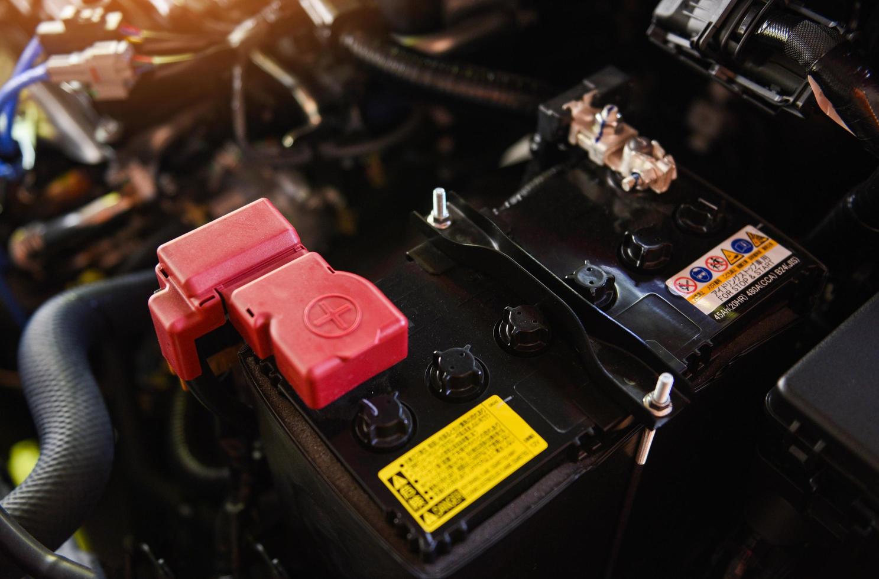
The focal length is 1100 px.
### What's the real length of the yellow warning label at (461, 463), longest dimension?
6.3 centimeters.

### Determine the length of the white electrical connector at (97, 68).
5.2 centimeters.

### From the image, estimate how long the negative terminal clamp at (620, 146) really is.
6.7 centimeters.

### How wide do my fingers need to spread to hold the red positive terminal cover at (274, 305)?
5.4 centimeters.

